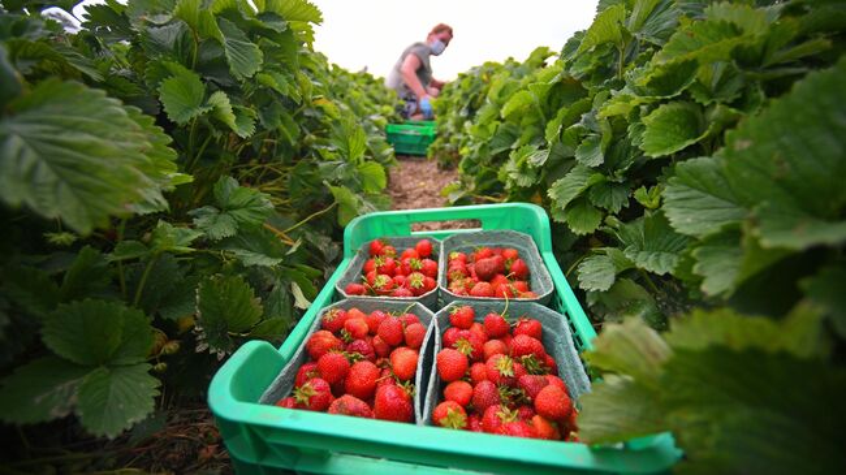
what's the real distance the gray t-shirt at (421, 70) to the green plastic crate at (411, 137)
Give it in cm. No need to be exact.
112
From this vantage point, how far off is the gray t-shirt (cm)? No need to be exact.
362
